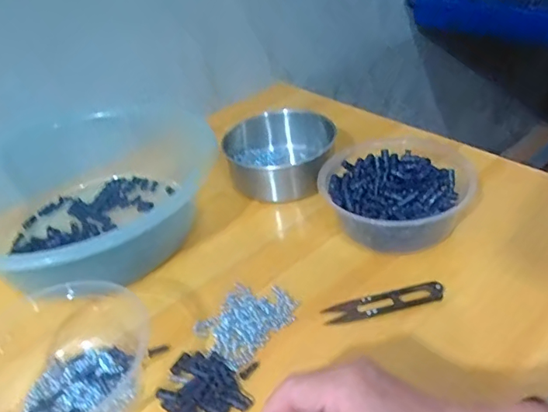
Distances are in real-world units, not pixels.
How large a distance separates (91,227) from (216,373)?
247 mm

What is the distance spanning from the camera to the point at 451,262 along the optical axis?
17.48 inches

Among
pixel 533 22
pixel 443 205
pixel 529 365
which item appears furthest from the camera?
pixel 533 22

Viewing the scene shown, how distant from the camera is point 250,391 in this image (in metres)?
0.372

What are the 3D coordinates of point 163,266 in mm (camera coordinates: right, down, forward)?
(-108, 59, 495)

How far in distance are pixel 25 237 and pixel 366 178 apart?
368mm

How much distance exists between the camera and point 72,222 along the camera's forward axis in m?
0.558

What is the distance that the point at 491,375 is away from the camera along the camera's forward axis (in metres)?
0.359

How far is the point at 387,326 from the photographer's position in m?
0.398

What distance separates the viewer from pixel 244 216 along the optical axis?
53.4cm

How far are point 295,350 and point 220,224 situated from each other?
7.10 inches

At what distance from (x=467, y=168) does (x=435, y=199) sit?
0.045m

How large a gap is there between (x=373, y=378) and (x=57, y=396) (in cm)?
25.2

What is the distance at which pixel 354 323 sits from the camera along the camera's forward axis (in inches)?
16.03

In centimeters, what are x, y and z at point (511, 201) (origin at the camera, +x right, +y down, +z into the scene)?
(23.2, -0.4, 49.7)

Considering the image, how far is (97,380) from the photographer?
387 millimetres

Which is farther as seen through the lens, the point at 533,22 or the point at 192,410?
the point at 533,22

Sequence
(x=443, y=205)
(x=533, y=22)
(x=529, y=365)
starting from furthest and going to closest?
(x=533, y=22), (x=443, y=205), (x=529, y=365)

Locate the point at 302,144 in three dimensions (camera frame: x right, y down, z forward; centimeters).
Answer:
(3.4, -7.3, 60.4)

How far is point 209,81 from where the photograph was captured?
69.0 centimetres

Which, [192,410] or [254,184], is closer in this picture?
[192,410]

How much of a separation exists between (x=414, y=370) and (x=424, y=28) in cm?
73.1

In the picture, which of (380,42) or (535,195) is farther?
(380,42)
